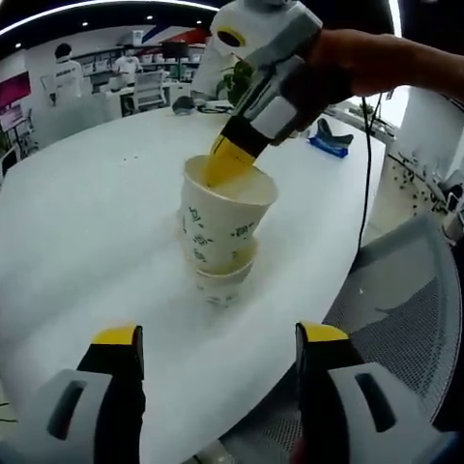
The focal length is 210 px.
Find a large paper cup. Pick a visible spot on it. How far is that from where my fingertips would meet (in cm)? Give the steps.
Where the fingertips would meet: at (212, 310), depth ≈ 12.4 cm
Large paper cup: at (222, 217), depth ≈ 13.9 cm
Ahead = object depth - fingertip depth = 13.9 - 12.4 = 1.5 cm
Right of the fingertips ≈ 0.7 cm
Down from the fingertips ≈ -6.0 cm
Distance = √(ahead² + right² + down²) = √(1.5² + 0.7² + (-6.0)²) = 6.2 cm
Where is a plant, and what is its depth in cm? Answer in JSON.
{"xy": [237, 81], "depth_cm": 65.5}
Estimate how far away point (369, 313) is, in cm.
26.7
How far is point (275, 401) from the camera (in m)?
0.171
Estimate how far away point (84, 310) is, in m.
0.230
